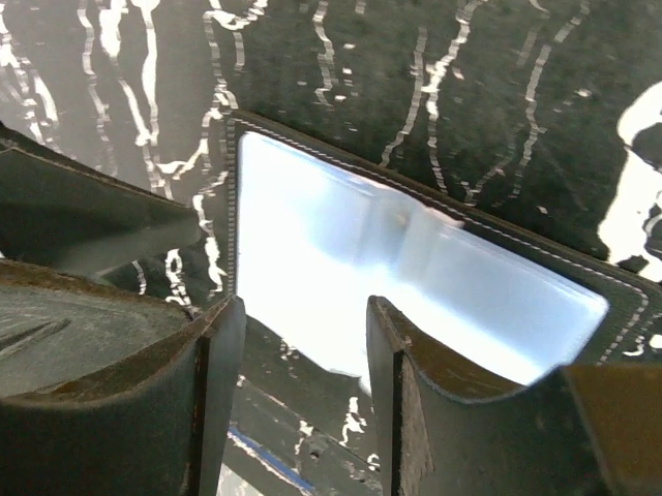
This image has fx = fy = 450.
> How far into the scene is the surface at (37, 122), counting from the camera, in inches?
Around 11.0 inches.
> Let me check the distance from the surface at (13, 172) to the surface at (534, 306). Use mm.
Close to 182 millimetres.
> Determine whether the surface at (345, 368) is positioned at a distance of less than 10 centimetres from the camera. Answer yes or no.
No
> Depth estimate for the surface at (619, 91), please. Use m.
Roughly 0.110 metres from the viewpoint.
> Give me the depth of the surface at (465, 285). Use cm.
Roughly 15.0 centimetres from the viewpoint.
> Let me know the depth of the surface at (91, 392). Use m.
0.069 metres.
